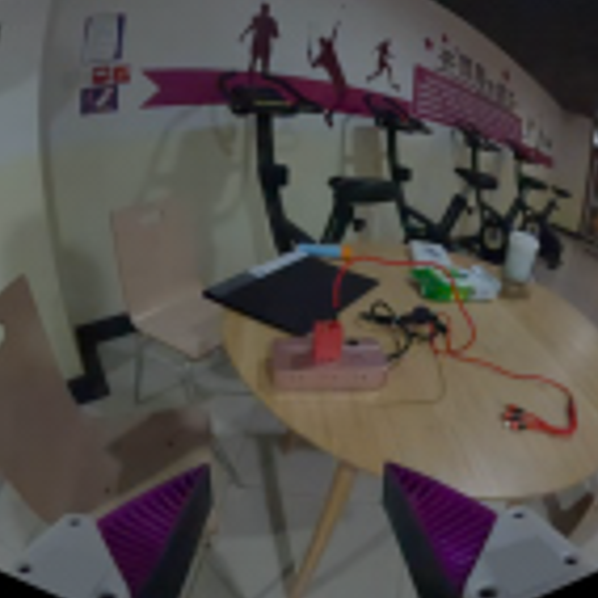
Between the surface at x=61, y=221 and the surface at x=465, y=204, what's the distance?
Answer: 2.36m
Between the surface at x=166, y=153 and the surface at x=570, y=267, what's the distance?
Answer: 5.35m
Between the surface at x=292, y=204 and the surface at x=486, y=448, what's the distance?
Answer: 2.24m
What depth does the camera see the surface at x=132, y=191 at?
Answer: 1.78m
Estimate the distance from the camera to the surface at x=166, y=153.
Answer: 1.81m
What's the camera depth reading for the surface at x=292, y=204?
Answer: 2.46m
